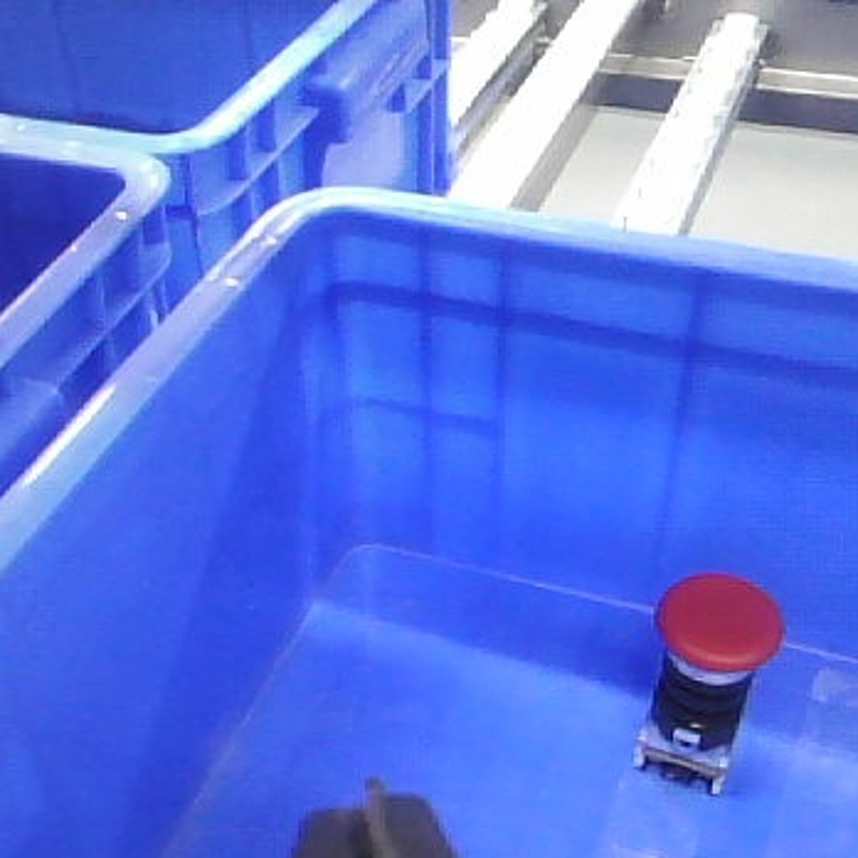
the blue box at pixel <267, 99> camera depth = 48.9cm
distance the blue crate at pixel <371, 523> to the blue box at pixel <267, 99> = 17.6cm
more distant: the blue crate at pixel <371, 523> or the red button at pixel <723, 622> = the blue crate
